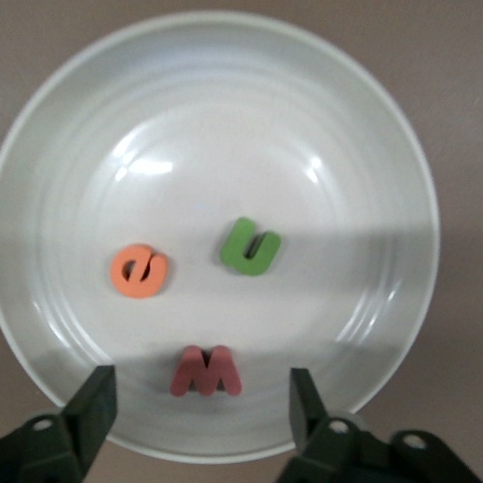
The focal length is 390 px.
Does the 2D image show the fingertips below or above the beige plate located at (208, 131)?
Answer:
below
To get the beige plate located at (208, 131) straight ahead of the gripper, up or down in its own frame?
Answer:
up
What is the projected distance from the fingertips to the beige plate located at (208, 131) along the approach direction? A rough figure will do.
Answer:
3 cm
